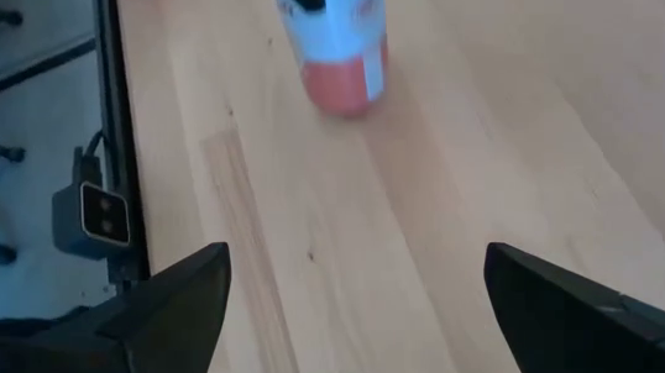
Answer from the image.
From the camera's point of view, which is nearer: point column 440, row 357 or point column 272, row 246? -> Point column 440, row 357.
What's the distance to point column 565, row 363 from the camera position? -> 7.8 cm.
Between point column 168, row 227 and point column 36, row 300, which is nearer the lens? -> Point column 168, row 227.
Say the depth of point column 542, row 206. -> 26.1 cm.
